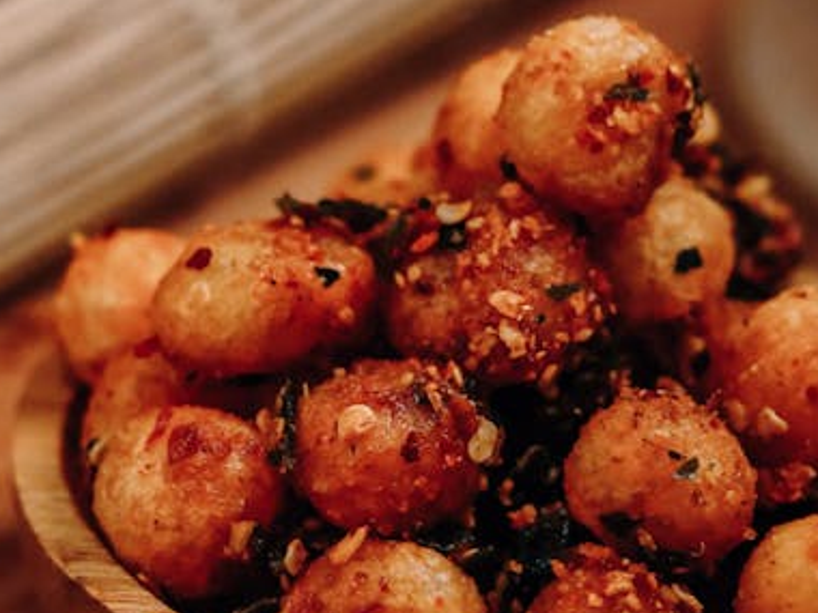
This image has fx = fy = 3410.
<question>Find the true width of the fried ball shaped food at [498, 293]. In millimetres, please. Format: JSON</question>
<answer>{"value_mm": 25}</answer>
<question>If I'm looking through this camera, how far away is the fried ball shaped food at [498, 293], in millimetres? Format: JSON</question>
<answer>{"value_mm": 388}</answer>
